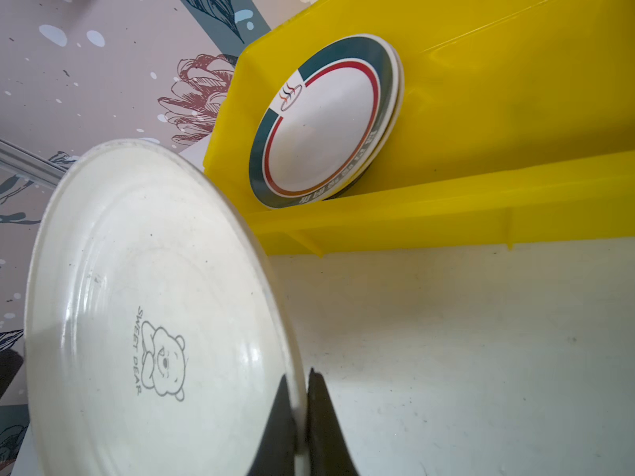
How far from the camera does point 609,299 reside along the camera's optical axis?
0.559 ft

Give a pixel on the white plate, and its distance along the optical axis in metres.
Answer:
(154, 309), 0.135 metres

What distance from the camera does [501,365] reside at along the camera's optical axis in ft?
0.60

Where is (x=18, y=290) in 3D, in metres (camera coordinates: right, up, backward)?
(-0.646, -0.107, -0.541)

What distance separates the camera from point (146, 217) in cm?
13.0

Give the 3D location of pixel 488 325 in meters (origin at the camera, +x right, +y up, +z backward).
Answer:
(0.118, -0.057, -0.194)

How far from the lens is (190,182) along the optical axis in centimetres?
10.7

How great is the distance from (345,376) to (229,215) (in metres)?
0.19

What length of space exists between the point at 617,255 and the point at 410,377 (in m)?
0.15

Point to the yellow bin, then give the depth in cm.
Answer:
(499,198), 13.2 cm

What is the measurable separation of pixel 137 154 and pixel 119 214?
0.04 metres

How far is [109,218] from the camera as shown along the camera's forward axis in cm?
14.2

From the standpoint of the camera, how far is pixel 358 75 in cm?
25.8

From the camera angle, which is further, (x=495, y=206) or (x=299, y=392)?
(x=495, y=206)

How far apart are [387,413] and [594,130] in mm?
242

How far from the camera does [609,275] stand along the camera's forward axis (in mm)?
174

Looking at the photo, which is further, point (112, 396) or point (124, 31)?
point (124, 31)

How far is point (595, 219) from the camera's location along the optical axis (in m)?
0.15

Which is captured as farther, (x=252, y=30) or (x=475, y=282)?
(x=252, y=30)
